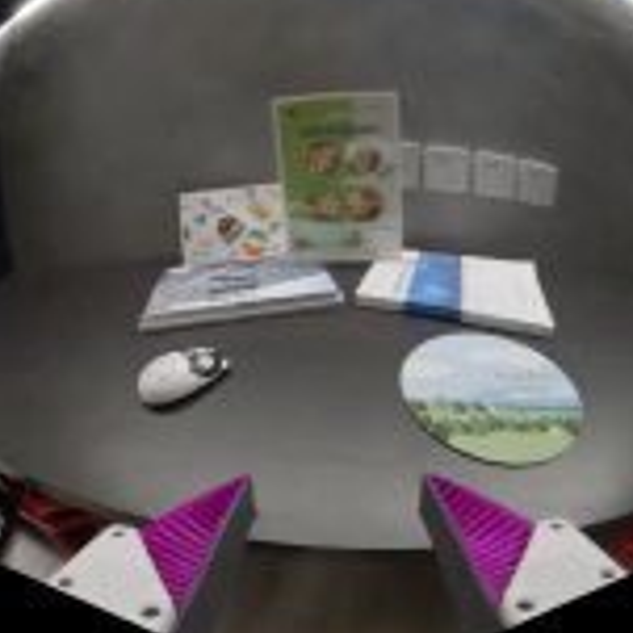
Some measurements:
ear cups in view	No
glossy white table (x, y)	Not visible
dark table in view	Yes
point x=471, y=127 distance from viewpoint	601 mm
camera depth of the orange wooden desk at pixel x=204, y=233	Not found
